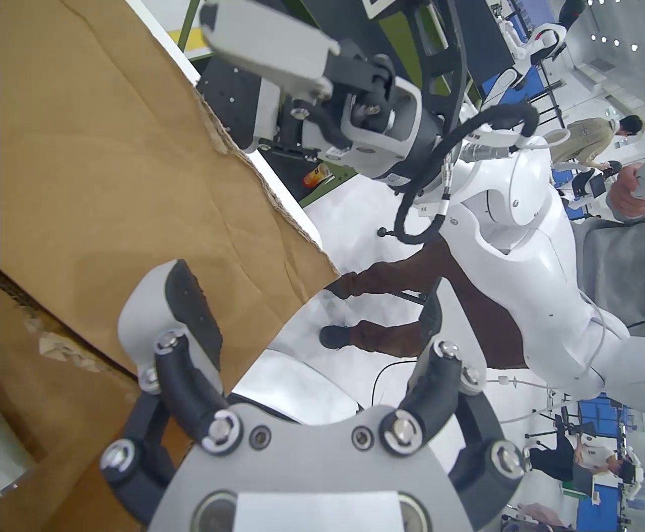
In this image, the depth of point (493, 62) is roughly 717 mm.
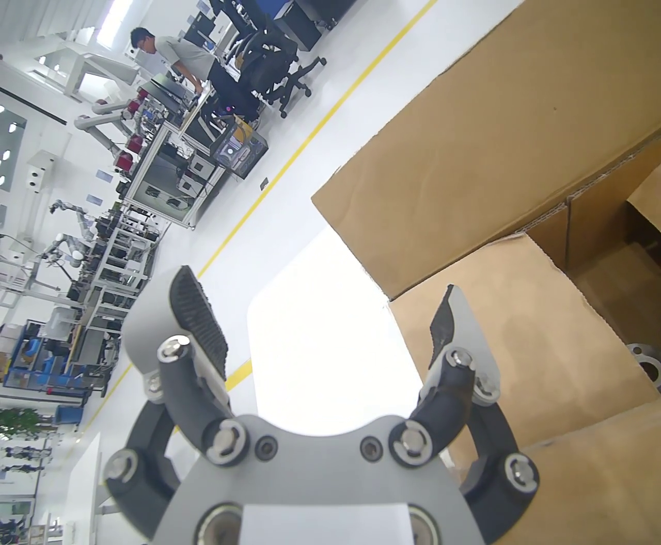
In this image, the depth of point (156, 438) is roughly 70 mm.
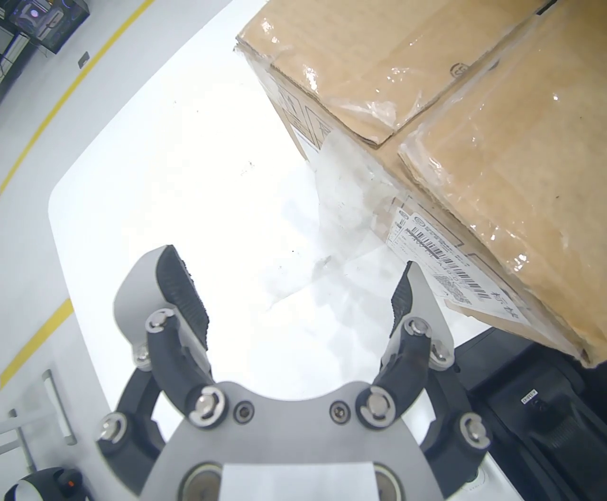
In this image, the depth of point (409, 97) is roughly 99 mm.
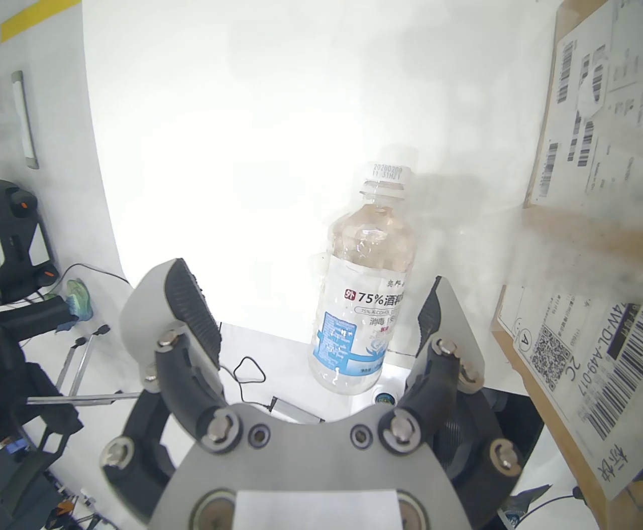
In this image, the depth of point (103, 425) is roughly 1977 mm.
